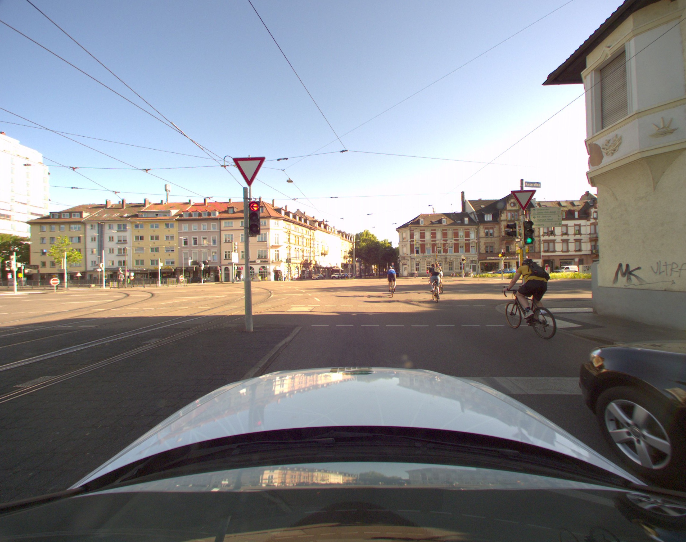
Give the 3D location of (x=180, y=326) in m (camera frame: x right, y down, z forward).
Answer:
(-4.57, 1.53, 7.00)

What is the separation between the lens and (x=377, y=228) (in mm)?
24067

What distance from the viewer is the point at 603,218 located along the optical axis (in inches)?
292

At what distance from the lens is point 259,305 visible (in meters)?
10.9

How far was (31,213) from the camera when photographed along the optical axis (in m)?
78.9

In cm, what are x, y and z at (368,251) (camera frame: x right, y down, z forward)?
(558, -490, 6944)

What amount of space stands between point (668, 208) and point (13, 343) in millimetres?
14782

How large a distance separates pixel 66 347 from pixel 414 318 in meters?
8.23

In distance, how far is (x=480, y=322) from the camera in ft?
24.1

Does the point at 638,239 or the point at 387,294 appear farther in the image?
the point at 387,294

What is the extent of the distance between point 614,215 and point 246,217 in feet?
32.4

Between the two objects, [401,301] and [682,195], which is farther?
[401,301]

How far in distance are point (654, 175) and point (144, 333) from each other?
41.7 ft

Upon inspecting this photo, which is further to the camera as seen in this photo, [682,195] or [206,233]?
[206,233]

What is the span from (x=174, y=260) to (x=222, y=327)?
6311 cm

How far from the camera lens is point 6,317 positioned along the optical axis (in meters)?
9.68

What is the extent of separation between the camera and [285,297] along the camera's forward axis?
14070 mm

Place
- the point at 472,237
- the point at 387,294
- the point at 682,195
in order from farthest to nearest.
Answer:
the point at 472,237 → the point at 387,294 → the point at 682,195

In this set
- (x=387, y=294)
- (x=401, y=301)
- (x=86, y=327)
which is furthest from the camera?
(x=387, y=294)

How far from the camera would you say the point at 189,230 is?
5835cm

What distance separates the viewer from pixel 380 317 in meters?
8.23

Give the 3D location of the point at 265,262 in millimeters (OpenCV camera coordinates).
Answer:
(-18727, -1441, 58028)

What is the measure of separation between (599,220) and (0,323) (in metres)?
18.9
